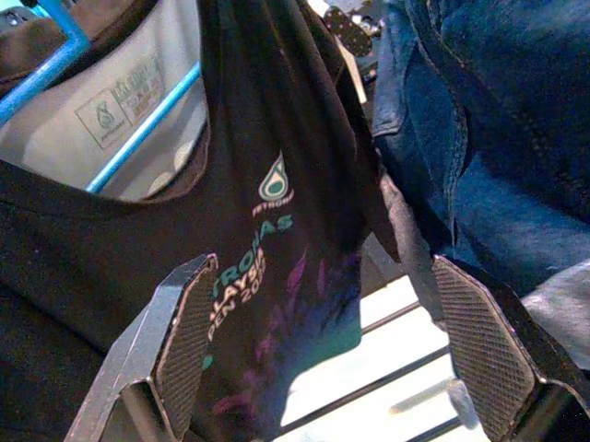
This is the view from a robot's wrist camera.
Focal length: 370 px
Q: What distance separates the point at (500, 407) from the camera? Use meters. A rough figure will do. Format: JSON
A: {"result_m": 0.08}
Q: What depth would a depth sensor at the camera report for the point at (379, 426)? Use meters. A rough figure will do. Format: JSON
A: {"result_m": 0.74}
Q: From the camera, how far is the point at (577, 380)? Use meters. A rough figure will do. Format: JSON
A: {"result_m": 0.07}
